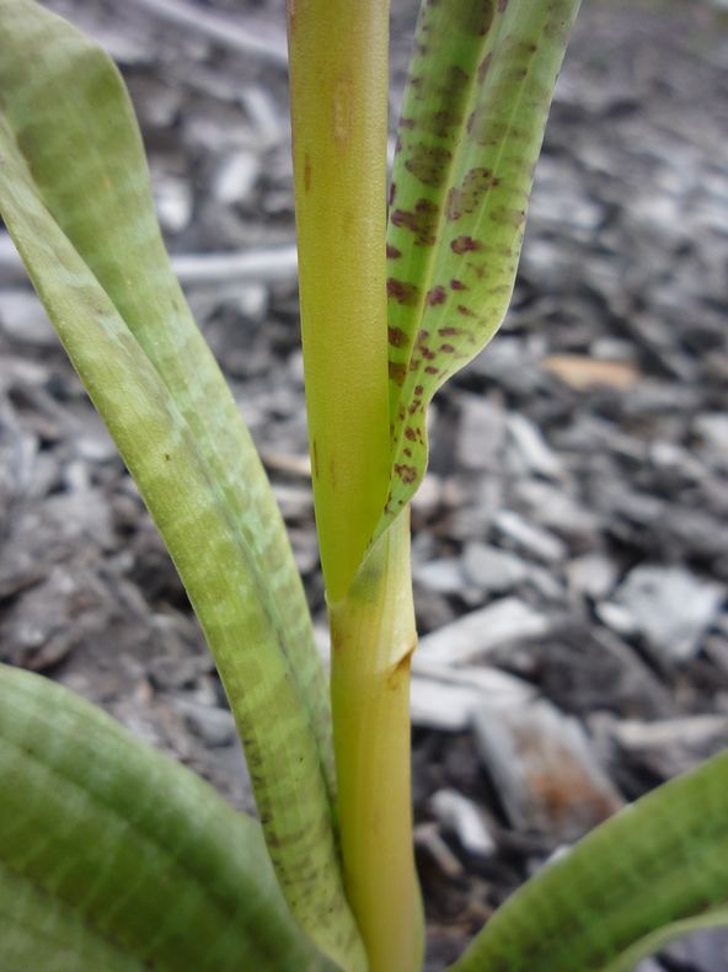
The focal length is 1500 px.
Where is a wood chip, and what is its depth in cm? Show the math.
Pixel: (590, 372)
Edges: (541, 364), (638, 378)
Size in the image = √((638 - 541)² + (378 - 364)²) = 98 px
Physical size ≈ 3.2 cm
Distance = focal length × physical size / size in the image = 1500 × 3.2 / 98 = 49.0 cm
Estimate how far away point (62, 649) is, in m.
0.35
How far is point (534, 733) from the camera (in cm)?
36.3
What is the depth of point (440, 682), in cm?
37.5
